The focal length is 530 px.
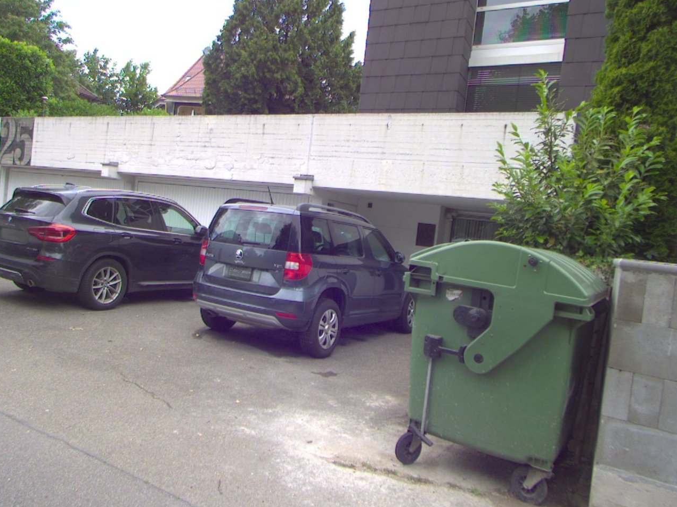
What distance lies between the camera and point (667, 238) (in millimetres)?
4531

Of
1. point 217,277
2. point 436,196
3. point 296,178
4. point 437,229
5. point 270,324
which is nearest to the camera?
point 270,324

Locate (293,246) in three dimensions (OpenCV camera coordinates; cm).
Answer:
(-50, -7, 568)

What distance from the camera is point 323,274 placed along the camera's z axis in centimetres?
574

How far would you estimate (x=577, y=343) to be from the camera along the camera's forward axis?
3057mm

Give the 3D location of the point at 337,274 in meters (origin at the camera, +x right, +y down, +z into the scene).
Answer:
(-0.02, 0.23, 6.09)

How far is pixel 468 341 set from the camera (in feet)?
10.6

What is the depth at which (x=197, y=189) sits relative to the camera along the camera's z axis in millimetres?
11853

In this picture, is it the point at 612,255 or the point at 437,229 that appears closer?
the point at 612,255

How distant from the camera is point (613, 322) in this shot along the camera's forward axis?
11.6ft

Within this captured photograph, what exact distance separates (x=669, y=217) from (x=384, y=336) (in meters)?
4.05

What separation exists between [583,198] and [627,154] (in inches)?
19.8

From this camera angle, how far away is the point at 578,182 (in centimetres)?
454

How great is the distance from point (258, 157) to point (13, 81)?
31.1ft

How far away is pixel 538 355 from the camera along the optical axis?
10.0 feet

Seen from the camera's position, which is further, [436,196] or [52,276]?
[436,196]

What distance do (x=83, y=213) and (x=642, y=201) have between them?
6231 millimetres

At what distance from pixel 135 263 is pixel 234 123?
14.3 ft

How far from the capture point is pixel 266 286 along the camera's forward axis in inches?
223

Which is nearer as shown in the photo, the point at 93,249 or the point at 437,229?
the point at 93,249

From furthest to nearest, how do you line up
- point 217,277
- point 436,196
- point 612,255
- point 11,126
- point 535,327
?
point 11,126
point 436,196
point 217,277
point 612,255
point 535,327

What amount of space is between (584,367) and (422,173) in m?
5.98

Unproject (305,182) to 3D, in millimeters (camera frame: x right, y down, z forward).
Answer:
(-629, -1259, 9697)
